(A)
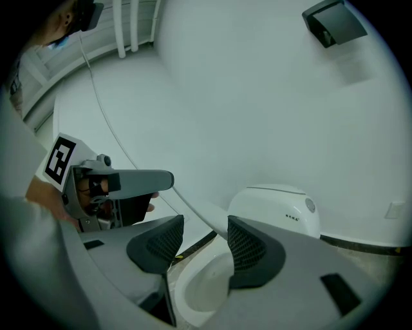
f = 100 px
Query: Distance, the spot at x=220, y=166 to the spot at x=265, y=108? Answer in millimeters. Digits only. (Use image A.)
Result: 724
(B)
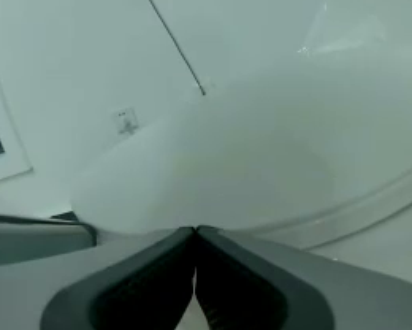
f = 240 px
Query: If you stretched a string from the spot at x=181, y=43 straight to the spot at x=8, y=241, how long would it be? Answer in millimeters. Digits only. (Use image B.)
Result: 889
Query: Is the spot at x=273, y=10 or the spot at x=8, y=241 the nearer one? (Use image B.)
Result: spot at x=8, y=241
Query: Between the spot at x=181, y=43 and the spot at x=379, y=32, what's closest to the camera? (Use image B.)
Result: spot at x=379, y=32
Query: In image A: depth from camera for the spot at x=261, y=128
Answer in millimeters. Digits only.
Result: 474
